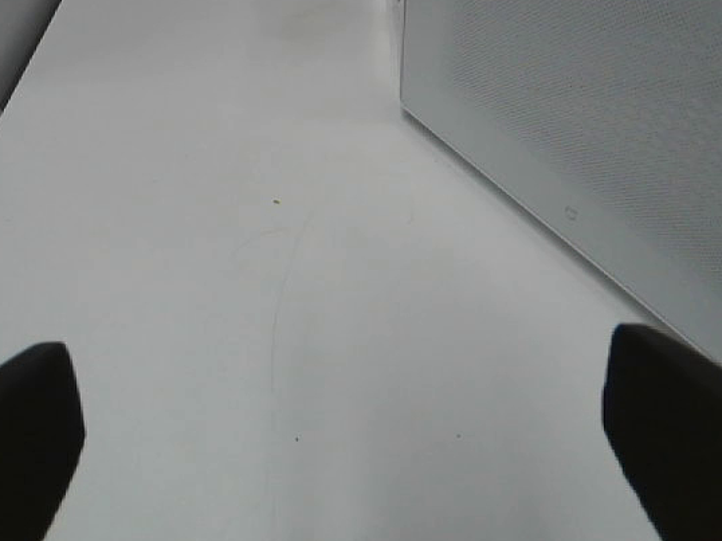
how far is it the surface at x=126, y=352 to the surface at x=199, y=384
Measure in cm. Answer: Approximately 5.4 centimetres.
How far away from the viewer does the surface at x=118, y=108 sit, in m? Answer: The camera is 0.565 metres from the surface at x=118, y=108.
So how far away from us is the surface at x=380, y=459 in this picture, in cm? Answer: The depth is 37.8 centimetres.
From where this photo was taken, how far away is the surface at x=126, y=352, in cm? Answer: I'd say 42.0 centimetres.
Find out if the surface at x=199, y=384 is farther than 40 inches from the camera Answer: no
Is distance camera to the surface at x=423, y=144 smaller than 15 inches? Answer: no
